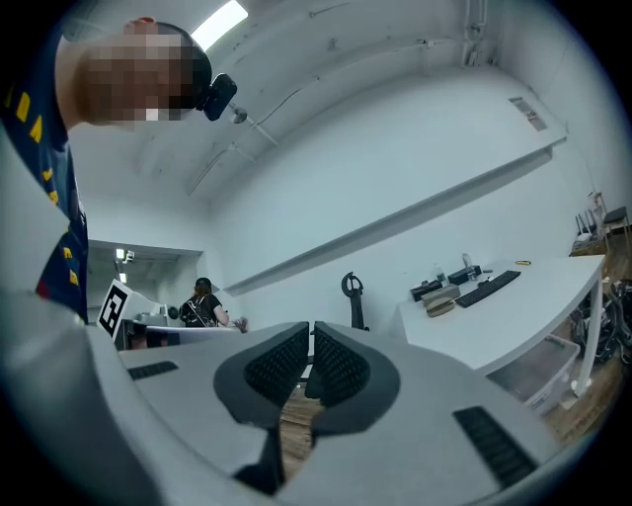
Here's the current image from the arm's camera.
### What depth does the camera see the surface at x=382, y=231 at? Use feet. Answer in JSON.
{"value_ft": 4.2}

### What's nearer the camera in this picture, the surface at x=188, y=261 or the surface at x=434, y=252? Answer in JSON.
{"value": "surface at x=434, y=252"}

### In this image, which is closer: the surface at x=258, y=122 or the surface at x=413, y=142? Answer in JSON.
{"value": "surface at x=413, y=142"}

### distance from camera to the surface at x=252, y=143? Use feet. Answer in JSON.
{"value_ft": 5.6}

